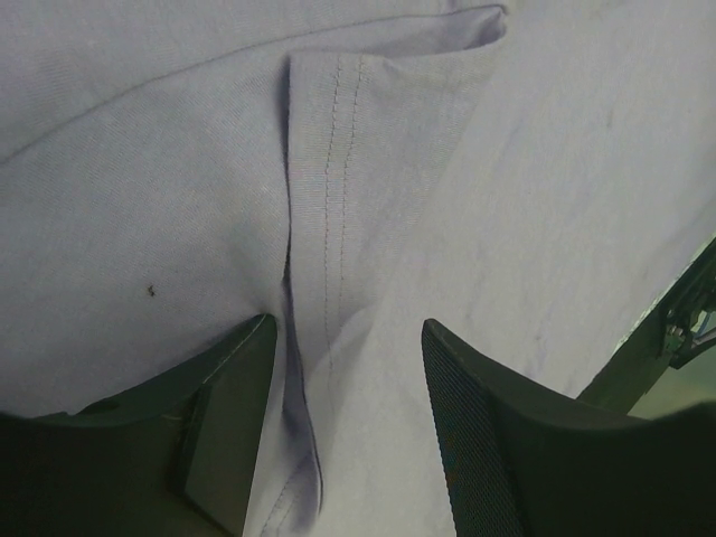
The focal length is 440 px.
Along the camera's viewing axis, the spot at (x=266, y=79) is 12 cm out.
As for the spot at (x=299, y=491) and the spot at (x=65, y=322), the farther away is the spot at (x=299, y=491).
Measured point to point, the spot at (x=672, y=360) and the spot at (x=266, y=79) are 55 cm apart.
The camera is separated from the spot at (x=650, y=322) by 40 cm.
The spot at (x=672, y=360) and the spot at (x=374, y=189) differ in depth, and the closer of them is the spot at (x=374, y=189).
